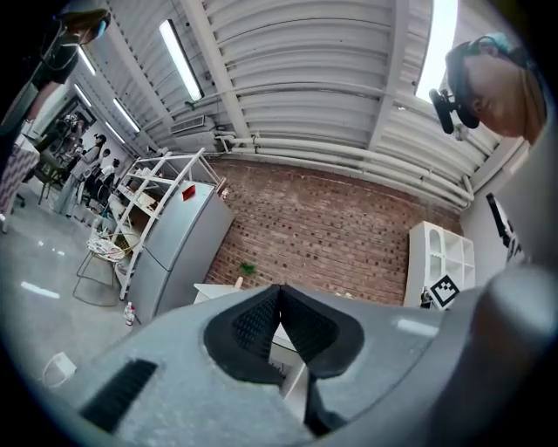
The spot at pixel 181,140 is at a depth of 216 centimetres.
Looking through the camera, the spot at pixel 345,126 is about 139 centimetres away.
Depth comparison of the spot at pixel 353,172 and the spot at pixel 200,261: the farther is the spot at pixel 353,172.
